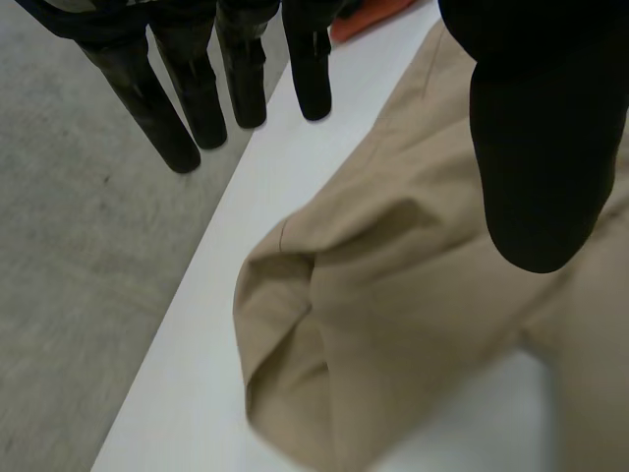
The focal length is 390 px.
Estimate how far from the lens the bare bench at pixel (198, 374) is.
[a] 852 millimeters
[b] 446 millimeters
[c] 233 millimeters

[b] 446 millimeters

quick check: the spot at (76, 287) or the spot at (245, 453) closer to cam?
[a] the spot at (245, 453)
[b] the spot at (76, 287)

[a] the spot at (245, 453)

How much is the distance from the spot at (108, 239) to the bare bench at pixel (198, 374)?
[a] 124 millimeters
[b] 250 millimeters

[b] 250 millimeters

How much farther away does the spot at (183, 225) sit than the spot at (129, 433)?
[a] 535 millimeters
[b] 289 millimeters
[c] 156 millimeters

[c] 156 millimeters

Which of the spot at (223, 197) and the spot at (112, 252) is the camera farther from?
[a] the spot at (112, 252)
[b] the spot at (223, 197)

[b] the spot at (223, 197)

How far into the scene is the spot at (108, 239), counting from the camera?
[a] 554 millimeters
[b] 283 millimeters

[a] 554 millimeters

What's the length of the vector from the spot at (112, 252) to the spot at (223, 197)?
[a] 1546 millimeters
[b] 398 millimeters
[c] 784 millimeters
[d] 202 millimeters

[d] 202 millimeters

